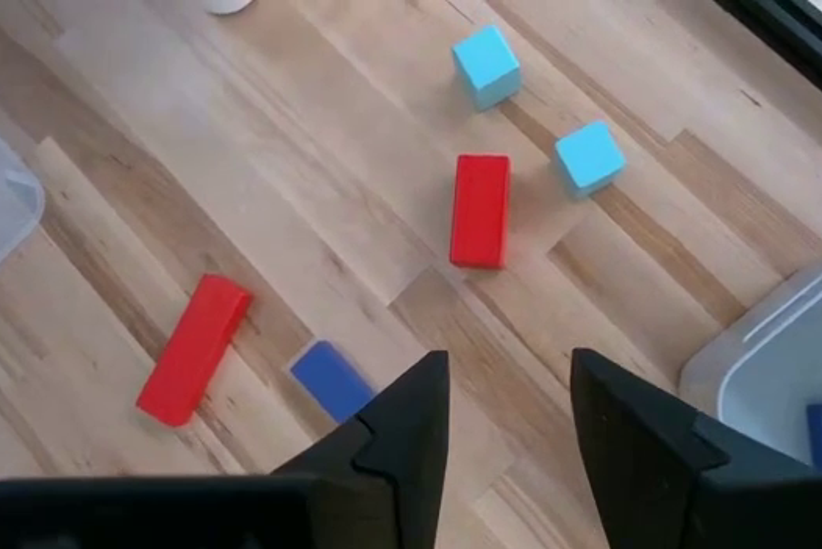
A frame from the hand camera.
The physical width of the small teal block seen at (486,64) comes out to 31 millimetres.
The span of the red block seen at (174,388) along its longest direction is 93 millimetres.
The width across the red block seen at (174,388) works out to 32 millimetres.
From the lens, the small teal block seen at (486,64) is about 288 millimetres away.
